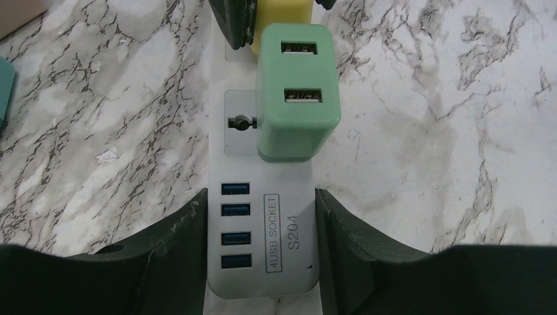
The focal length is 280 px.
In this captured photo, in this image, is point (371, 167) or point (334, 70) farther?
point (371, 167)

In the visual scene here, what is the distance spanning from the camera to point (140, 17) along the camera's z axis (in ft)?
0.580

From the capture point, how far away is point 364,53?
0.192 meters

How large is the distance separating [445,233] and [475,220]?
0.88 inches

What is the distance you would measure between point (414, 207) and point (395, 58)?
10.2 centimetres

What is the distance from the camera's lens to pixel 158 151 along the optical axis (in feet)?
0.517

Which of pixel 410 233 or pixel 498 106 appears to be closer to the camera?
pixel 410 233

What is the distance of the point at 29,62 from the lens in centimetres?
16.1

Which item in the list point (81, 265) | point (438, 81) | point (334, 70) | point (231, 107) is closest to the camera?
point (81, 265)

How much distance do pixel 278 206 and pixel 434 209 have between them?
10.4 cm

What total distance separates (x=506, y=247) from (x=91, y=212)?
0.552 ft

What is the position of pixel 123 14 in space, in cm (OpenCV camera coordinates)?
(-9.9, -9.2, 17.6)

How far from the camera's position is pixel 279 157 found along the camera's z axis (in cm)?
12.1

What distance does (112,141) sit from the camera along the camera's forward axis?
156 millimetres

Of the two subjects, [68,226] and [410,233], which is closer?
[68,226]

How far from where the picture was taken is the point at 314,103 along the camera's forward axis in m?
0.092

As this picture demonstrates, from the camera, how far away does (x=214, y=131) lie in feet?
0.428

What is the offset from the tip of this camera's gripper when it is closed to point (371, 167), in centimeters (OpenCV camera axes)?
(6.2, -1.5, 2.3)

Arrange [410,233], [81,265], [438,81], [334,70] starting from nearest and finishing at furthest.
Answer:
[81,265] → [334,70] → [410,233] → [438,81]

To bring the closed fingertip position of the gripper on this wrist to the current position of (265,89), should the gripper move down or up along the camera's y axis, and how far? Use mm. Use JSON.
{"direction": "up", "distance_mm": 42}

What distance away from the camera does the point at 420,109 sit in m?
0.187

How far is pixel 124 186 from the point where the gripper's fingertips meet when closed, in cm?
7.7

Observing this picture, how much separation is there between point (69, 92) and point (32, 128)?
2.7 centimetres

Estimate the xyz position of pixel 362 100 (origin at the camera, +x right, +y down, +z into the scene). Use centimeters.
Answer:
(5.2, -3.9, 18.2)

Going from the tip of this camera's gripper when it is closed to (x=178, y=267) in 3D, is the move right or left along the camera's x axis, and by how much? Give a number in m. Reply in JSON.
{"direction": "left", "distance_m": 0.025}

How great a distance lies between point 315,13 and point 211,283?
179 millimetres

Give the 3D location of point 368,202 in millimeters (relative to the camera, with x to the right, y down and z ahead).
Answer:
(51, 24, 166)
